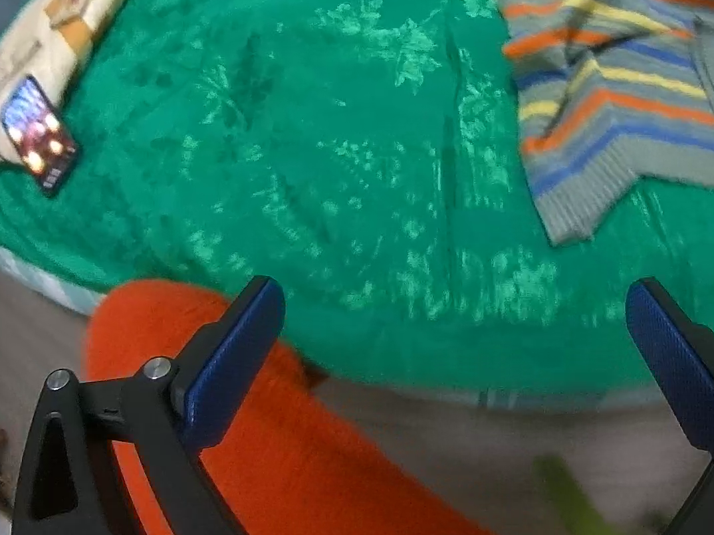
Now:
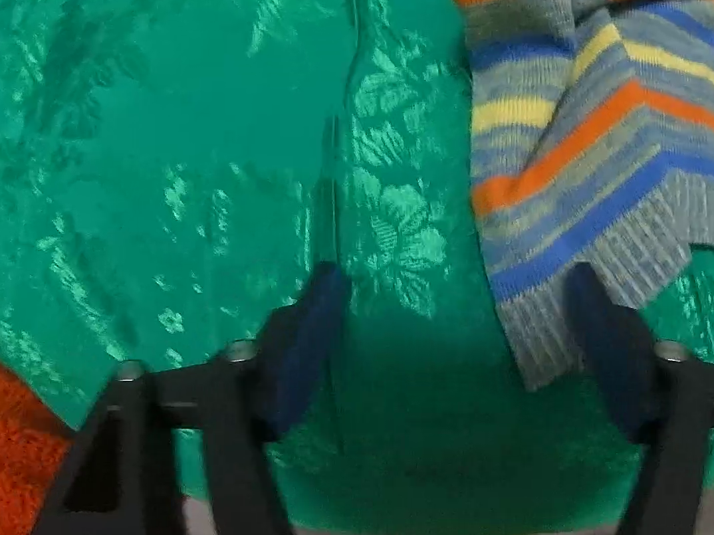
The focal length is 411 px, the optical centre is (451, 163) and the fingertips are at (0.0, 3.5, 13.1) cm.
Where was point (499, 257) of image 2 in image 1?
[534, 176]
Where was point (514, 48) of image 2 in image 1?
[537, 78]
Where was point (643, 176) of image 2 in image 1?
[607, 137]
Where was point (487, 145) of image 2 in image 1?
[527, 125]
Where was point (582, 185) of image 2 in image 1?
[576, 142]
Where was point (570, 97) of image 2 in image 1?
[569, 100]
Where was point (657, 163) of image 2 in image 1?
[615, 131]
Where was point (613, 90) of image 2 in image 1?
[591, 95]
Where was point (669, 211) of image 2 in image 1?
[622, 153]
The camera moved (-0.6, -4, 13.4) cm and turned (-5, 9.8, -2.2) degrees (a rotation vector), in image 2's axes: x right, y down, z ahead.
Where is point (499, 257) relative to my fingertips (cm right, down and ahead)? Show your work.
In image 1: (534, 176)
Lens distortion: small
Without the rotation = (534, 176) rotated by (5, -9.8, 2.2) degrees = (463, 142)
Shift in y = 142 - 257 = -115 px
Pixels from centre = 142 - 163 = -21 px
Depth = (focal length * move down - pixels from centre * move ahead) / shift = (411 * (-4) - (-21) * 13.4) / (-115) = (-1644 - (-281.4)) / (-115) = -1362.6 / (-115) = 11.8 cm
Right of the camera = (x - centre x) * depth / focal length = (499 - 451) * 11.8 / 411 = 1.4 cm
Down from the camera = (y - centre y) * depth / focal length = (257 - 163) * 11.8 / 411 = 2.7 cm
From the fingertips = (right, down, depth) - fingertips = (1.4, 2.7, 11.8) - (0.0, 3.5, 13.1) = (1.4, -0.8, -1.3) cm
Between the fingers? maybe
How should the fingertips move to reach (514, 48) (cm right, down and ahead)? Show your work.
In image 1: (537, 78)
Lens distortion: too large to triangulate
Depth: about 13.5 cm
Right of the camera = (x - centre x) * depth / focal length = (514 - 451) * 13.5 / 411 = 2.1 cm
Down from the camera = (y - centre y) * depth / focal length = (48 - 163) * 13.5 / 411 = -3.8 cm
From the fingertips = (right, down, depth) - fingertips = (2.1, -3.8, 13.5) - (0.0, 3.5, 13.1) = (2.1, -7.3, 0.4) cm
Between the fingers? no
